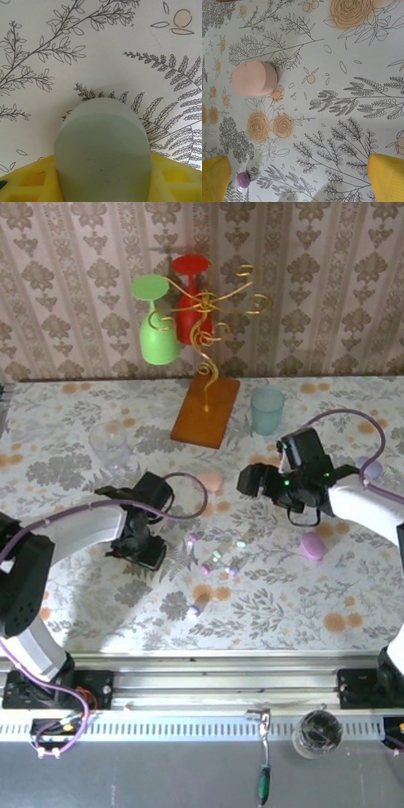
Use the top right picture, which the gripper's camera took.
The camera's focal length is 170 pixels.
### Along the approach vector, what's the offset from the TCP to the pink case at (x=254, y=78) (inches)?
It's 4 in.

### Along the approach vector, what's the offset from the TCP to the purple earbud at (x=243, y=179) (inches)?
It's 3 in.

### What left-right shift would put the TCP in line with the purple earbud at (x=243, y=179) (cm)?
My estimate is 7 cm left.

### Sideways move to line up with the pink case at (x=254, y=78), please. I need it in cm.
Looks like 5 cm left.

